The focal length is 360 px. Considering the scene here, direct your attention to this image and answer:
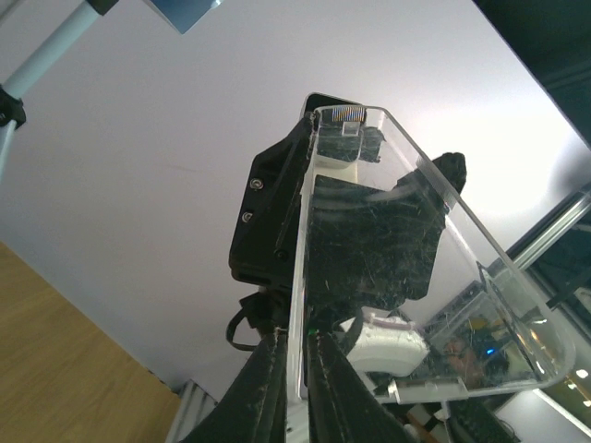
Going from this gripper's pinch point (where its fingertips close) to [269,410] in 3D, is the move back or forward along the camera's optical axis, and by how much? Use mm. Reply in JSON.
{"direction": "back", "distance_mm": 32}

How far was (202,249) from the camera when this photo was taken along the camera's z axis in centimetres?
70.9

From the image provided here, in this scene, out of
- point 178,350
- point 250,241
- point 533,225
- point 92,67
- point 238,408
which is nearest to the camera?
point 238,408

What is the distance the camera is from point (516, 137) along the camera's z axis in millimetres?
756

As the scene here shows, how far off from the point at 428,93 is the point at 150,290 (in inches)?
26.56

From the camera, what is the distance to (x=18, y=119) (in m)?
0.396

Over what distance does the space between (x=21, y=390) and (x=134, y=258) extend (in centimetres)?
28.5

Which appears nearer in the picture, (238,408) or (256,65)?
(238,408)

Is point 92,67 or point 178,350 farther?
point 178,350

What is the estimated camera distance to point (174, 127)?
0.678 m

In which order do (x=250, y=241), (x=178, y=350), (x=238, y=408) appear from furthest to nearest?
1. (x=178, y=350)
2. (x=250, y=241)
3. (x=238, y=408)

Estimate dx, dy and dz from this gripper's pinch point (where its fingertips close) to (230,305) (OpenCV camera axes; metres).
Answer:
(-0.129, 0.128, 0.636)

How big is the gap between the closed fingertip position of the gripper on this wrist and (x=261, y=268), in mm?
89

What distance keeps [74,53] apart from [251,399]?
0.788 meters

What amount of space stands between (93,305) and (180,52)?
0.509 m

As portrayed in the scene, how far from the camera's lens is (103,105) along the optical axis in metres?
0.665

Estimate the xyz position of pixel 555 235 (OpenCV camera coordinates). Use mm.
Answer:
(594, 24, 815)

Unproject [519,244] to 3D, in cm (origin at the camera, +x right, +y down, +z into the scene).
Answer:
(51.4, 4.3, 82.0)

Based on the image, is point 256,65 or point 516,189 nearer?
point 256,65

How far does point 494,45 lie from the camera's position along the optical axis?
2.351ft

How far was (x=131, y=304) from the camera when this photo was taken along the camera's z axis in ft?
2.323

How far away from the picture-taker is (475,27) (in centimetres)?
70.5

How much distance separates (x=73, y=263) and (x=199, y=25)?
50.6cm

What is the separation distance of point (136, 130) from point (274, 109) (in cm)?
26.2

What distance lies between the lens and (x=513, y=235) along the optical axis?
31.20 inches

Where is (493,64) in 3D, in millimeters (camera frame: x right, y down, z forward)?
(402, -325, 722)

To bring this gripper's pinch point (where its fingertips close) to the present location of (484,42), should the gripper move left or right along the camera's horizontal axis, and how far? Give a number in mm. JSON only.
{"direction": "right", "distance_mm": 377}
